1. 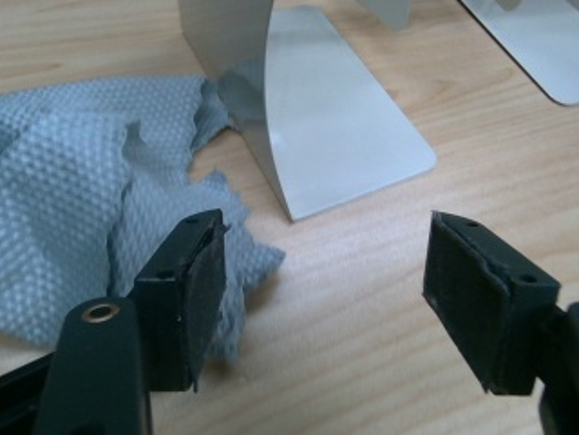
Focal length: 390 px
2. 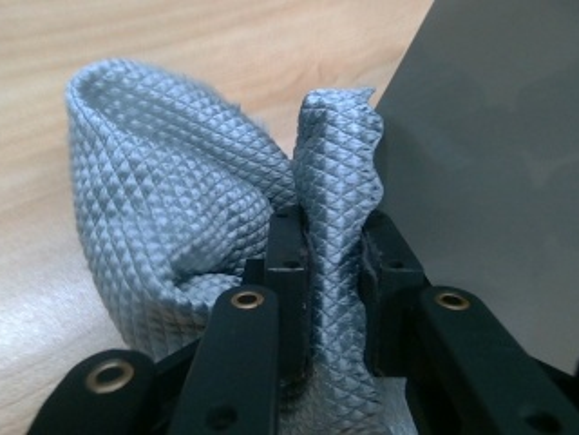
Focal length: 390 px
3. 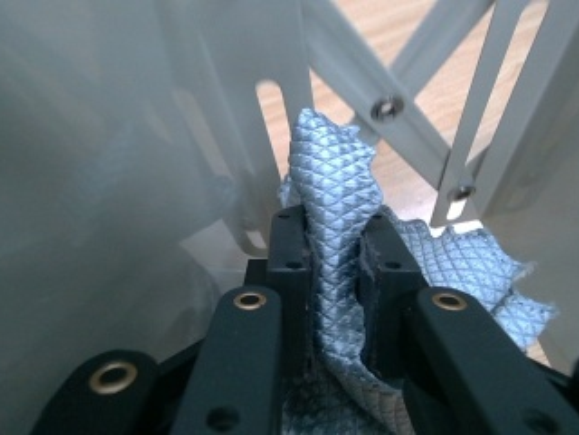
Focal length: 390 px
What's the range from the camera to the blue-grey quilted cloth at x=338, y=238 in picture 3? 3.7 in
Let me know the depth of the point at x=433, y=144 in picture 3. 5.1 in
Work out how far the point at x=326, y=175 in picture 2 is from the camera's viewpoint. 4.0 in
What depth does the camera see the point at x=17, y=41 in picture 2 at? 7.3 in
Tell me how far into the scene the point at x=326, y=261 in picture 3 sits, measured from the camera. 3.7 in
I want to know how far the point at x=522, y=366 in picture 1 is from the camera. 2.8 in
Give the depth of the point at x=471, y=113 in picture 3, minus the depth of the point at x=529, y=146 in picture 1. -3.5 in
